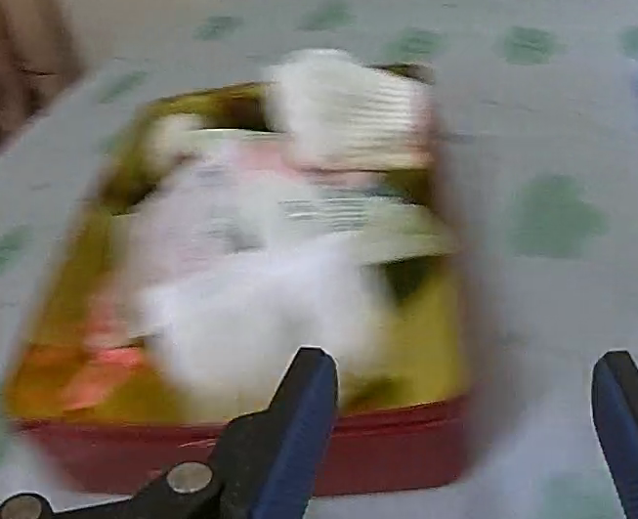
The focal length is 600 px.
Please report the distance between the lens and the spot at pixel (510, 391). Use a full sentence.
Answer:
The spot at pixel (510, 391) lies at roughly 21.8 centimetres from the camera.
What's nearer the camera in this picture, the red tin at (395, 451) or the spot at pixel (190, 134)? Use a full sentence.
Answer:
From the camera's viewpoint, the closer of the red tin at (395, 451) and the spot at pixel (190, 134) is the red tin at (395, 451).
How much farther than the spot at pixel (283, 281) is the spot at pixel (276, 236) from the camera? Use a full sentence.
Answer:
From the camera, the spot at pixel (276, 236) is more distant than the spot at pixel (283, 281) by 3.4 centimetres.
Please report the distance between the lens and the spot at pixel (522, 21). Use a full sentence.
Answer:
Along the camera's viewing axis, the spot at pixel (522, 21) is 45.3 centimetres out.
what is distance of the spot at pixel (454, 51) to the camera
Use a full sentence.
Answer:
Seen from the camera, the spot at pixel (454, 51) lies at a depth of 44.2 centimetres.
How far does the spot at pixel (522, 21) sit from the red tin at (395, 451)? Use a full sentence.
Answer:
The red tin at (395, 451) and the spot at pixel (522, 21) are 40.7 centimetres apart.
Range to the spot at pixel (245, 447)? Use a full sentence.
Answer:
The scene depth at the spot at pixel (245, 447) is 9.1 centimetres.
